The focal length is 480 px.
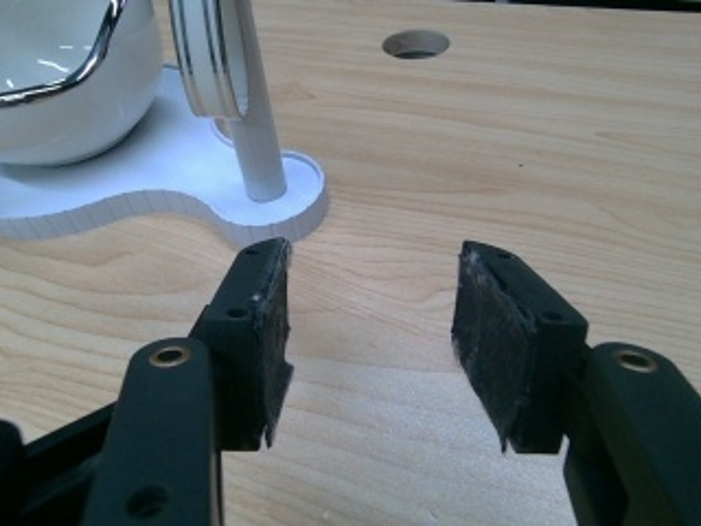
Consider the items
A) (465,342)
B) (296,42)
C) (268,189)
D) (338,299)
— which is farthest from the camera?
(296,42)

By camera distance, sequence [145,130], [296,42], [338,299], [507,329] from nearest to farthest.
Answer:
[507,329]
[338,299]
[145,130]
[296,42]

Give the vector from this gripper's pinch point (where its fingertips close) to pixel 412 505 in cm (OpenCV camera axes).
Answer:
(1.4, 6.9, 3.5)

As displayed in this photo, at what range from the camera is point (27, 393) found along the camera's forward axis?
0.600ft

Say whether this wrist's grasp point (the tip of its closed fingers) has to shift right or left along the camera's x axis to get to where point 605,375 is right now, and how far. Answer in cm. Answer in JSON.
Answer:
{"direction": "right", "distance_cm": 3.0}

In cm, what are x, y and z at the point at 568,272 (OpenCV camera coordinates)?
(9.2, 0.4, 20.4)

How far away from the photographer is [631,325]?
18.5 cm

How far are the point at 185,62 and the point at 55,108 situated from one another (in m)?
0.10

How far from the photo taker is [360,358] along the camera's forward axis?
0.603 feet

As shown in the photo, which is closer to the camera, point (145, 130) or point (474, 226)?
point (474, 226)

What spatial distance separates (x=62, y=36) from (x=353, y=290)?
0.24 m

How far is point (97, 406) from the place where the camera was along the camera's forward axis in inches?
6.99

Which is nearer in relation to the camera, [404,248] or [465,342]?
[465,342]

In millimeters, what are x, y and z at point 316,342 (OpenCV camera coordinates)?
(-14, 32, 189)

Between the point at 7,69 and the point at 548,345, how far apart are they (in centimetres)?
33.2

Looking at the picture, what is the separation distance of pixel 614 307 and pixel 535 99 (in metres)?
0.16

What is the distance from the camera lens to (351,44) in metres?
0.36

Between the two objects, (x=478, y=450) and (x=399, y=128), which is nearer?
(x=478, y=450)

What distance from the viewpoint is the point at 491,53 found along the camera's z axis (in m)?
0.34

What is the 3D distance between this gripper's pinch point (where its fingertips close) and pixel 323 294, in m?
0.10

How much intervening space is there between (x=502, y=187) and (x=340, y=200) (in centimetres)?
8.2

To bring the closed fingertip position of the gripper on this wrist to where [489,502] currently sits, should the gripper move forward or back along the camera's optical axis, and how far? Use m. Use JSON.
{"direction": "forward", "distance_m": 0.034}

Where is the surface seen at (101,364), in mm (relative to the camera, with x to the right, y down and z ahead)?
(-101, 41, 190)

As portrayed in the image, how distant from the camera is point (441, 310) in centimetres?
19.6

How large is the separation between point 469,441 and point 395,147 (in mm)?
168

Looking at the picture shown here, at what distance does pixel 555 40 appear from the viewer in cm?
34.3

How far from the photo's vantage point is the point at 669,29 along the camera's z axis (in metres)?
0.34
